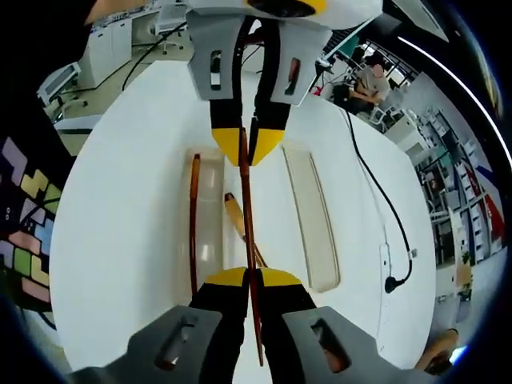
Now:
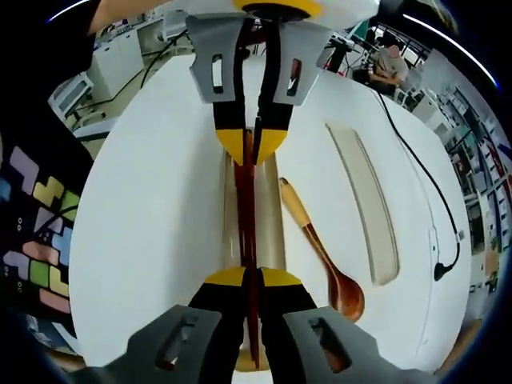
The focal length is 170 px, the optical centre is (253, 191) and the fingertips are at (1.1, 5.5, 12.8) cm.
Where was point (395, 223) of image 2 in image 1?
[338, 239]
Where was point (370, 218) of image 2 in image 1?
[310, 234]
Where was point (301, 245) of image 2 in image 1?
[240, 251]
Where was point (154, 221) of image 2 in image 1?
[128, 221]
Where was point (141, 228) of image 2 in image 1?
[117, 227]
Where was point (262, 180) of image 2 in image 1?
[213, 192]
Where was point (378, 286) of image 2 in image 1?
[315, 293]
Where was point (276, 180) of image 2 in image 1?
[221, 195]
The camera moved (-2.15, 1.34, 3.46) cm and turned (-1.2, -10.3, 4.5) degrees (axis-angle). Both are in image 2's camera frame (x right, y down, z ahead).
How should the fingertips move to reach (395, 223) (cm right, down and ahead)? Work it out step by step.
Match in image 1: (338, 239)
Lens distortion: too large to triangulate
Estimated depth: about 17.5 cm
Right of the camera: about 20.3 cm
Down from the camera: about 4.6 cm
Offset = (right, down, depth) - fingertips = (20.3, 4.6, 17.5) - (1.1, 5.5, 12.8) = (19.2, -0.9, 4.7) cm
Between the fingers? no
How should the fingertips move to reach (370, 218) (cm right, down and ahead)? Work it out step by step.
Match in image 1: (310, 234)
Lens distortion: too large to triangulate
Estimated depth: about 17.3 cm
Right of the camera: about 14.5 cm
Down from the camera: about 3.4 cm
Offset = (right, down, depth) - fingertips = (14.5, 3.4, 17.3) - (1.1, 5.5, 12.8) = (13.4, -2.1, 4.5) cm
Between the fingers? no
